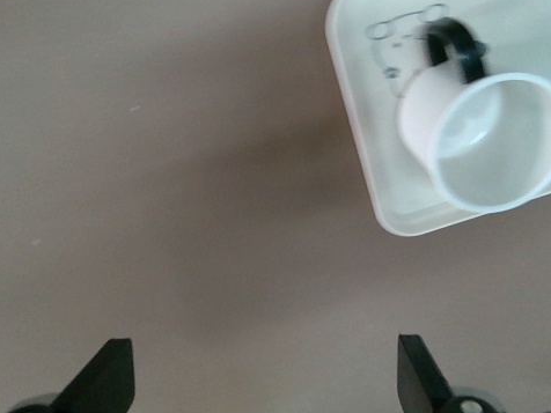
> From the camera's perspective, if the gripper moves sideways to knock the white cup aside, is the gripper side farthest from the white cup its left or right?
Left
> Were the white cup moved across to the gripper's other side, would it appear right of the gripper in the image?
No
